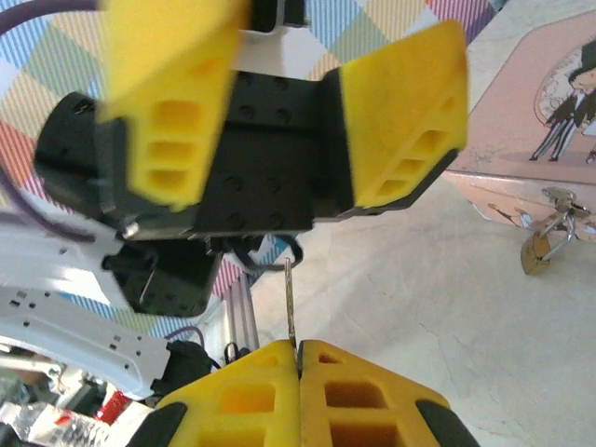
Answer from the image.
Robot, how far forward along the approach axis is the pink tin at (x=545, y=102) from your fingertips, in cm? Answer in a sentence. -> The pink tin at (x=545, y=102) lies ahead of the gripper tips, along the gripper axis, by 24.4 cm.
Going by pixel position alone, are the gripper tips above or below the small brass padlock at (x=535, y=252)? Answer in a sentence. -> In the shot, the gripper tips are below the small brass padlock at (x=535, y=252).
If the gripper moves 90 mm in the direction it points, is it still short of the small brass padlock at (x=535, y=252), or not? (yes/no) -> yes
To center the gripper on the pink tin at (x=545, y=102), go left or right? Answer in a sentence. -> To grasp the pink tin at (x=545, y=102), the jaws have to slide right.
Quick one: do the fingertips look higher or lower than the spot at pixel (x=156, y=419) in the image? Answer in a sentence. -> The fingertips are higher in the image.
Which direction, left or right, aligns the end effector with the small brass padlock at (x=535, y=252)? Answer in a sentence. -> With respect to the fingers, the small brass padlock at (x=535, y=252) is located on the right.
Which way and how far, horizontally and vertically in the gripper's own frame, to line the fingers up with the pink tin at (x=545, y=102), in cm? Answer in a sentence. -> The sideways and vertical offset from the gripper's axis to the pink tin at (x=545, y=102) is 20.3 cm right and 3.1 cm up.
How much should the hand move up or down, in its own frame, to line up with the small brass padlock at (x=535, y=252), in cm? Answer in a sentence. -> The up/down offset of the small brass padlock at (x=535, y=252) from the tool axis, in the gripper frame, is 8.1 cm down.
